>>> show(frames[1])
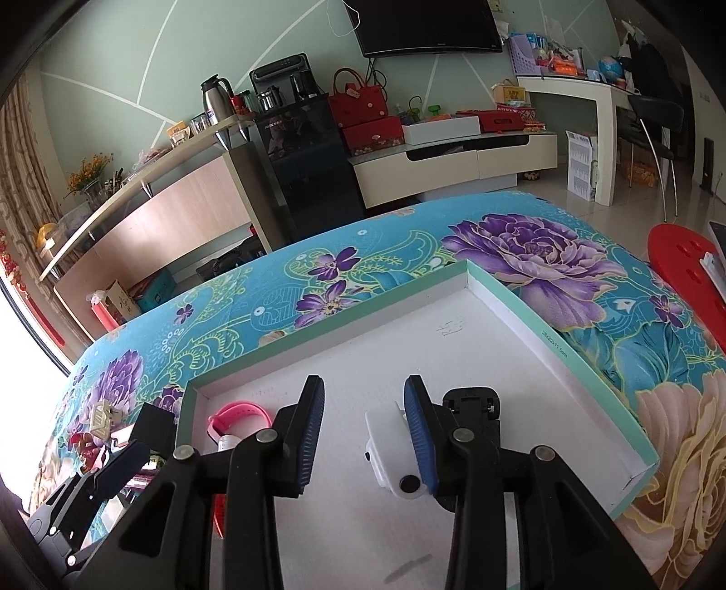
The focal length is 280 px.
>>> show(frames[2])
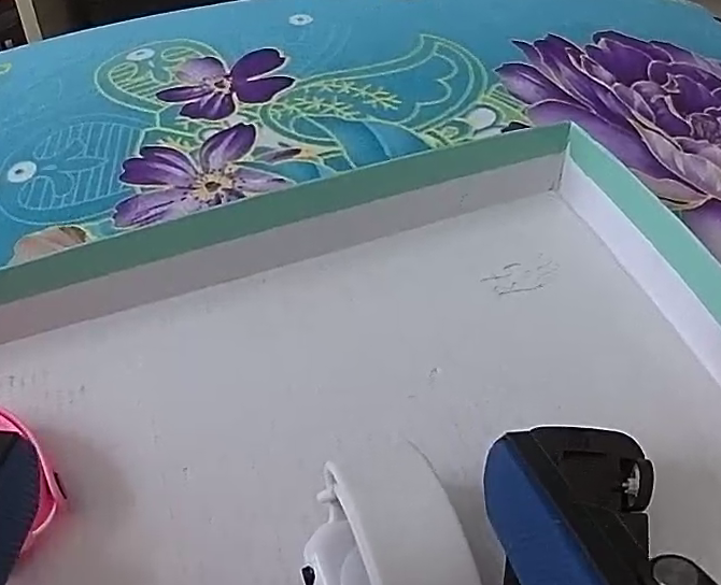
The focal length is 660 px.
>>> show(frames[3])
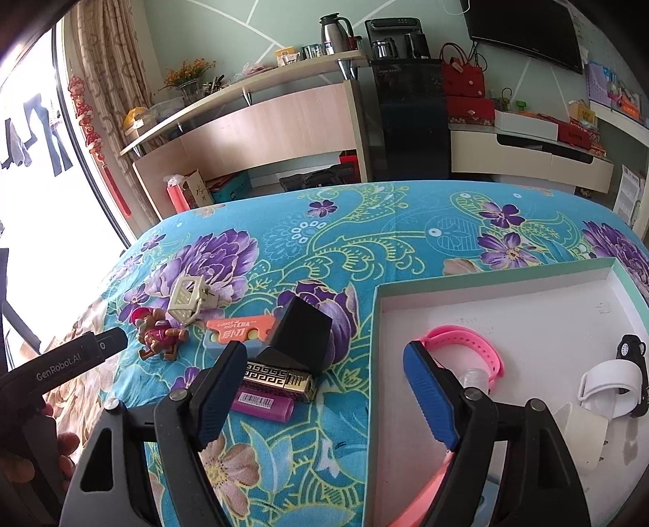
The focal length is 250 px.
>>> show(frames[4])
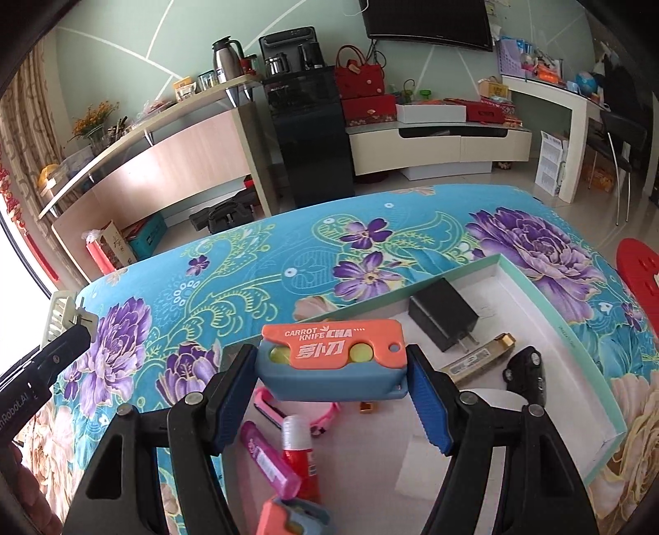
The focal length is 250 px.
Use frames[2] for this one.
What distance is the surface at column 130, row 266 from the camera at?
That's 20.7 centimeters.
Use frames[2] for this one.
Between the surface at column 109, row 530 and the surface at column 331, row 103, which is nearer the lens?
It's the surface at column 109, row 530.
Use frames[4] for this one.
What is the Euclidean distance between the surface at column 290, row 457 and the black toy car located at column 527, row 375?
Somewhere around 17.2 centimeters.
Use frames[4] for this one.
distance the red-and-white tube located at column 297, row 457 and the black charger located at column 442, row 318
Close to 14.8 centimeters.
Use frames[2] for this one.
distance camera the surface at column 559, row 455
It's roughly 14.9 centimeters from the lens.
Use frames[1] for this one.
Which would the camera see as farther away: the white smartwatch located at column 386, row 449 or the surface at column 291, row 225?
I think the surface at column 291, row 225.
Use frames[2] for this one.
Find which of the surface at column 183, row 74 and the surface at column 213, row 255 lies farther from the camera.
Farther: the surface at column 183, row 74
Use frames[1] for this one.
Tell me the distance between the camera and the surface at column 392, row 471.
About 11.5 centimeters.
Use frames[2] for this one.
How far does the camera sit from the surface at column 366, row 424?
About 18.7 centimeters.
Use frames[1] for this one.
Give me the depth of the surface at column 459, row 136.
Its depth is about 116.2 centimeters.
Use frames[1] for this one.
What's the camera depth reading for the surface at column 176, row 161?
91.1 centimeters.
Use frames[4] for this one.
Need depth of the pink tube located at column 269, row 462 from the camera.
12.5 centimeters from the camera.
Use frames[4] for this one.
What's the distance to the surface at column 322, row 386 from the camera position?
10.4 centimeters.
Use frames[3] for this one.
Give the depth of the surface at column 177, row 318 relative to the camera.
About 23.6 centimeters.
